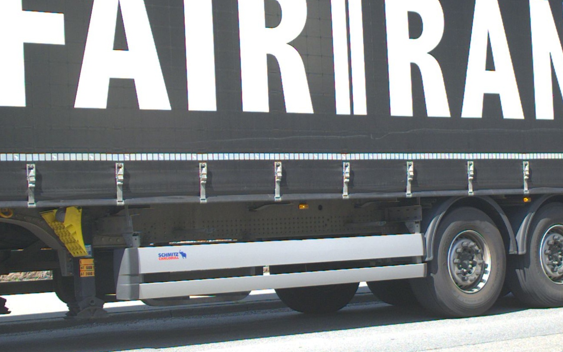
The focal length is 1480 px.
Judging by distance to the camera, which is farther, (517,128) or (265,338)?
(517,128)

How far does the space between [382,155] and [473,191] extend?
1.04 m

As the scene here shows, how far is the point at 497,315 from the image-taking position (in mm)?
14470

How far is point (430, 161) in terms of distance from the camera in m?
13.5

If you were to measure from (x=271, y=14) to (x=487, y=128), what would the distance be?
9.23 feet

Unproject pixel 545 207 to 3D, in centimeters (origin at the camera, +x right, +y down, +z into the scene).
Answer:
(253, 30, 1422)

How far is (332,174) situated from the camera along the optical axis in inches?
504

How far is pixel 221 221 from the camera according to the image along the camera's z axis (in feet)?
41.5

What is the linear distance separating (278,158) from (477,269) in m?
2.70

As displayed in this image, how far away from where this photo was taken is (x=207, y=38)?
1198 centimetres

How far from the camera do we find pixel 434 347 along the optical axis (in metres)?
11.6

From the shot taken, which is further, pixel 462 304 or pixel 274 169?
pixel 462 304

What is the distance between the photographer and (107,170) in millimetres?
11496

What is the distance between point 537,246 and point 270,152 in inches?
137

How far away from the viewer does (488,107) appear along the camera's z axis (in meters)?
14.0

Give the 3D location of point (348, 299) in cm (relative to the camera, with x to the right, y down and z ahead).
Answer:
(70, 130, 1559)

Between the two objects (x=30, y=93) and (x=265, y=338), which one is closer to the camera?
(x=30, y=93)

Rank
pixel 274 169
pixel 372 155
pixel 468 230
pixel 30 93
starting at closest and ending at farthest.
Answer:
pixel 30 93 → pixel 274 169 → pixel 372 155 → pixel 468 230

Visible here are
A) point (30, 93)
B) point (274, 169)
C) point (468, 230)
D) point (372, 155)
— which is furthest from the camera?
point (468, 230)

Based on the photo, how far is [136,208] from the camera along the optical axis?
11.6 metres

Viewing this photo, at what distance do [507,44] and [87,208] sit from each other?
506cm

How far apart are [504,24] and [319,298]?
135 inches

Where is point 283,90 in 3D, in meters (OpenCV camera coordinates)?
(0.02, -0.70, 12.29)
